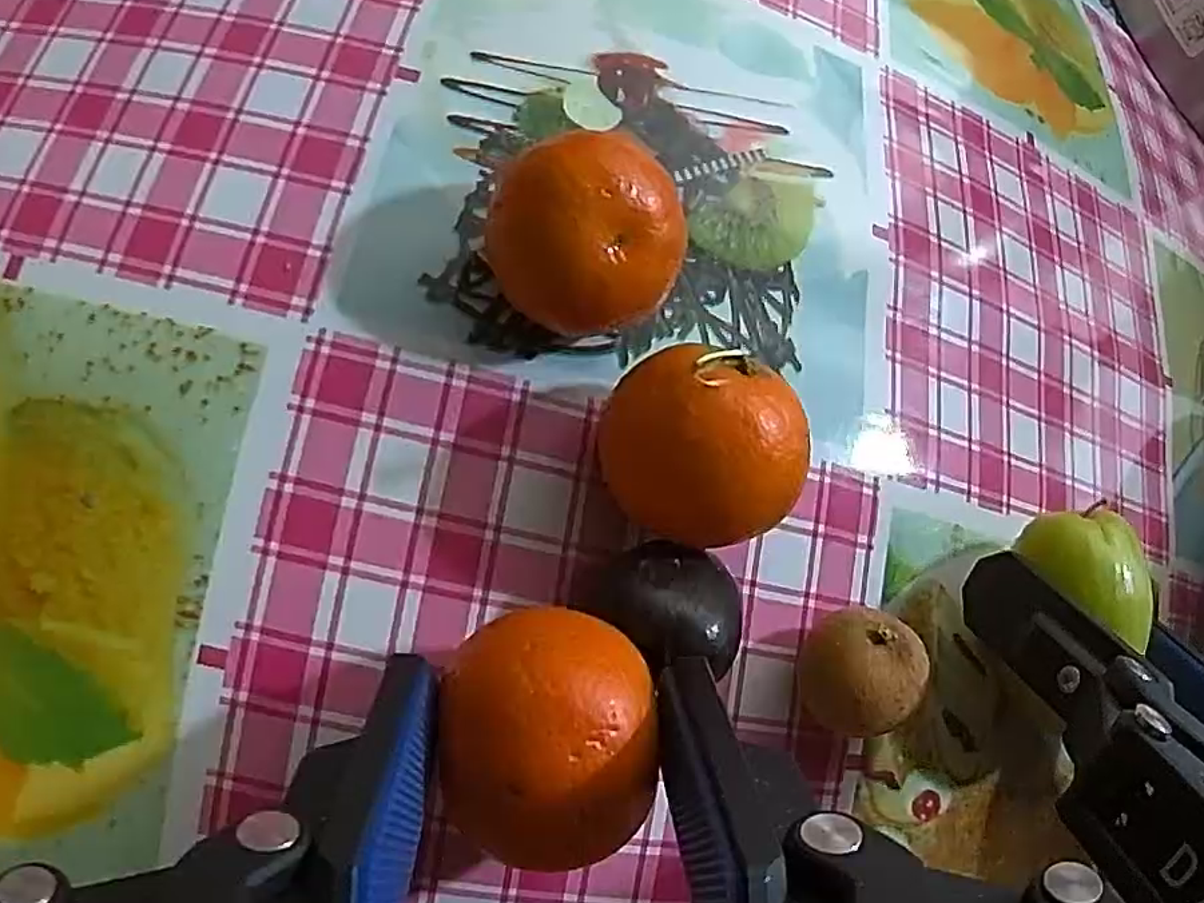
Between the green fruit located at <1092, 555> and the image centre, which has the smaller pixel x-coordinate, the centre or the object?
the centre

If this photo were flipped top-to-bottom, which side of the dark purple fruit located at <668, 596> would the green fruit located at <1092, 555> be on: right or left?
right

